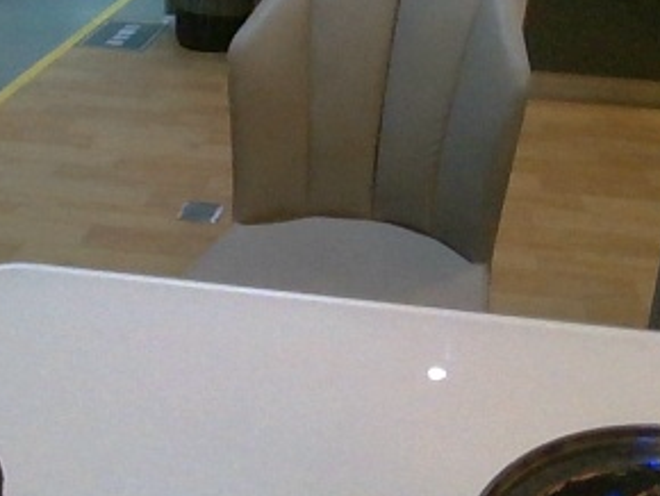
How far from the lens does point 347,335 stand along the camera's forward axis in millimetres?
777

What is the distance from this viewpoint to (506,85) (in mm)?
1370

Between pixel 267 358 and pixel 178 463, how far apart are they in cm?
14.2

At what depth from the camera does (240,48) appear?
1.455 metres

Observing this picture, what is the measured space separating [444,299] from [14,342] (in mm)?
789

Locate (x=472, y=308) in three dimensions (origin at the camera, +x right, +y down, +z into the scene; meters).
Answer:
(0.213, 0.092, 1.376)

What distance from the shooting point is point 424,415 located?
68.8cm

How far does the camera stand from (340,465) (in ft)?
2.077

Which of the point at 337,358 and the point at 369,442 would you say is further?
the point at 337,358

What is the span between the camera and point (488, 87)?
4.606 feet

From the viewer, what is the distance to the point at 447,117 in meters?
1.495

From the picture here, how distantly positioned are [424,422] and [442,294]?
2.398 ft

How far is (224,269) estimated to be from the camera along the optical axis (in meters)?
1.443

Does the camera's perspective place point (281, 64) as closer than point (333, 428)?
No

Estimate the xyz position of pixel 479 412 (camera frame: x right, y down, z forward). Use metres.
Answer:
(0.113, 0.126, 0.695)

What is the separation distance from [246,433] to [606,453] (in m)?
0.296

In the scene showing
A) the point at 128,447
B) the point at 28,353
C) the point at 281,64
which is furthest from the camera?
the point at 281,64

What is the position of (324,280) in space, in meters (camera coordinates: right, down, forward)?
(-0.010, 0.053, 1.428)

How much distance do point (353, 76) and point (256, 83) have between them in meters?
0.171

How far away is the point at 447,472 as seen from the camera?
25.02 inches

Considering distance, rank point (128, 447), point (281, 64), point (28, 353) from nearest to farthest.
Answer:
point (128, 447)
point (28, 353)
point (281, 64)

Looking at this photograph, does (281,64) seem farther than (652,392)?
Yes

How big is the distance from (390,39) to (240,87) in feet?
0.859
